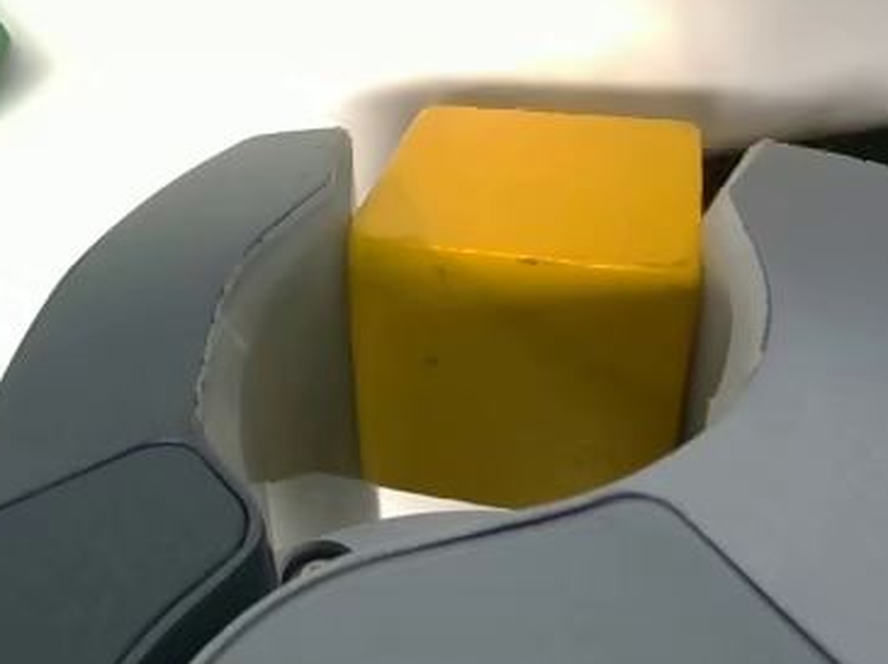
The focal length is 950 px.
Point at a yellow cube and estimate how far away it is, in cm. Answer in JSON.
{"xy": [585, 341], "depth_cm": 10.5}
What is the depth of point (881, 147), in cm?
15.0
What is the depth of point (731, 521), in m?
0.06
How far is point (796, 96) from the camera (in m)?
0.15
